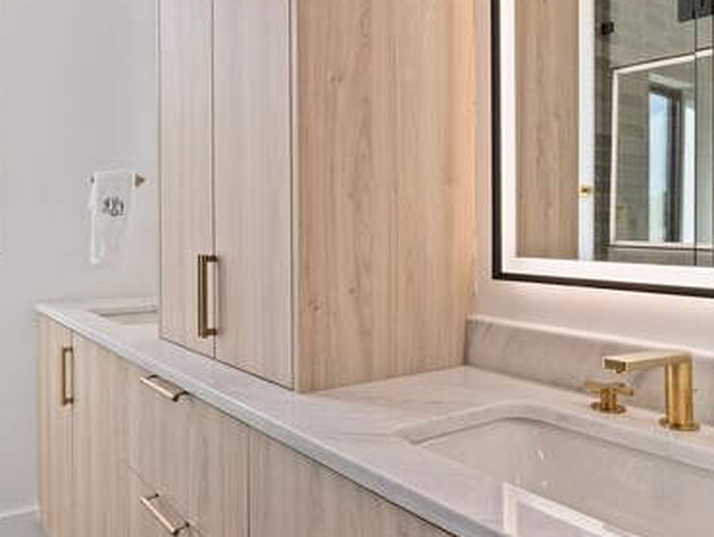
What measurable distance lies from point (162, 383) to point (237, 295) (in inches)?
9.3

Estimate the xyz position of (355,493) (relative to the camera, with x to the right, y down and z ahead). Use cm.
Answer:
(-1, 28, 85)

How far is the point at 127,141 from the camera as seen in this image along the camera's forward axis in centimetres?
249

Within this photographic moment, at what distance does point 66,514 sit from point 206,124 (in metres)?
1.37

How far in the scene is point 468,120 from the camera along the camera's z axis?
1.38 m

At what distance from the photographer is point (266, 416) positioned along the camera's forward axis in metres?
1.00

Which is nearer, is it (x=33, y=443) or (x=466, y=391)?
(x=466, y=391)

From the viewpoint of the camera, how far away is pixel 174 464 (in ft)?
4.24

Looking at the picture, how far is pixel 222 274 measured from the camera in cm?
136

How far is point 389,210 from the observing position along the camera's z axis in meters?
1.25

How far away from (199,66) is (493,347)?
0.85 meters

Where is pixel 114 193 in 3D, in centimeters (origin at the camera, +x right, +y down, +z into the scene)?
(-84, -26, 222)

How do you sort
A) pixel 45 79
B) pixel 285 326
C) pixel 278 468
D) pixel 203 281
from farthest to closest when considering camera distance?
pixel 45 79, pixel 203 281, pixel 285 326, pixel 278 468

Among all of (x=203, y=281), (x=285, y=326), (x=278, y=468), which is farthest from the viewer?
(x=203, y=281)

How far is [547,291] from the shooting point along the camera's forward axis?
1308 millimetres

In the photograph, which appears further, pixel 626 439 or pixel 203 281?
pixel 203 281

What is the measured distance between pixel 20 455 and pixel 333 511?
188cm

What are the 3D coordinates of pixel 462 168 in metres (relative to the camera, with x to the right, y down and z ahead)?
(0.21, -0.21, 1.38)

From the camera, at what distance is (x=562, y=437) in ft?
3.62

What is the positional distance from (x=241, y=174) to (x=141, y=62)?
151 centimetres

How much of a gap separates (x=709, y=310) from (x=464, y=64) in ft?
2.09

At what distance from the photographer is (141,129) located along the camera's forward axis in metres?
2.52

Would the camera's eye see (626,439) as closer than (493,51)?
Yes
